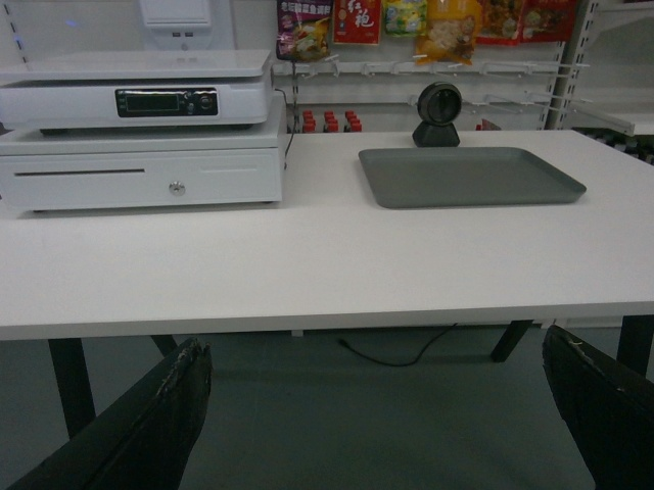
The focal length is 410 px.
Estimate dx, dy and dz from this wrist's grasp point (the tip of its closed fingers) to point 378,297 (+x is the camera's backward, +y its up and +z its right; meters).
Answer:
(-0.336, -0.026, 0.038)

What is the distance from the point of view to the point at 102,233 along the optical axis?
1.844 ft

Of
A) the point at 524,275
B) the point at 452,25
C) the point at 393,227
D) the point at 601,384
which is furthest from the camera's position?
the point at 452,25

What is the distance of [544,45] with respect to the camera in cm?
136.4

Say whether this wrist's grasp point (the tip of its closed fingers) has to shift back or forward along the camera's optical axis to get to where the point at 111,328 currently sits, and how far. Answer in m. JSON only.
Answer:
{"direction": "forward", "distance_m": 0.307}

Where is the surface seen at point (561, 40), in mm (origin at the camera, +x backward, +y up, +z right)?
(-1312, 682, 731)

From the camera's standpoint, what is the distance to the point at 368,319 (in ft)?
1.37

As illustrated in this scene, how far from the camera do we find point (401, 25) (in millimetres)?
1276

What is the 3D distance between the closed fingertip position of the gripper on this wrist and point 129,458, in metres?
0.06

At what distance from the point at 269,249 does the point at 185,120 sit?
8.28 inches

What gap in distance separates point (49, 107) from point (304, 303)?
412mm

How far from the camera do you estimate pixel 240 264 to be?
49.3cm

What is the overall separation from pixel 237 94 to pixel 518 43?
1167 millimetres

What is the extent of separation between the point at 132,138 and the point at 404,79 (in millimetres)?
1070

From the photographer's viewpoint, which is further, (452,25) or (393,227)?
(452,25)

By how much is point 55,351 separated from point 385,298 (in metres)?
0.53

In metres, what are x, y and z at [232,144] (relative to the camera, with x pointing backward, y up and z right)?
(-0.570, 0.149, -0.141)

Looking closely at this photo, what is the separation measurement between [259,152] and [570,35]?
125.3cm

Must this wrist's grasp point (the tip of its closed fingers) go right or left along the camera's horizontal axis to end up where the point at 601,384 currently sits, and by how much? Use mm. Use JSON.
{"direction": "right", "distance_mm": 44}

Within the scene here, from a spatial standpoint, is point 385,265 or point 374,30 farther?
point 374,30

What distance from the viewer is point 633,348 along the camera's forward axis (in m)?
0.76

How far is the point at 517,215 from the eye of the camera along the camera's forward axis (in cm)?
61.3

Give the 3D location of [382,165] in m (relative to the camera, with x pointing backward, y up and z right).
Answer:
(-0.795, 0.167, 0.093)

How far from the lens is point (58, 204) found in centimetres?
58.9

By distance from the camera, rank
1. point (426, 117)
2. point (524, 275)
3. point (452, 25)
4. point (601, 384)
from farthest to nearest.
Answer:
point (452, 25) > point (426, 117) > point (524, 275) > point (601, 384)

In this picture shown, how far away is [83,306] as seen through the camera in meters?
0.42
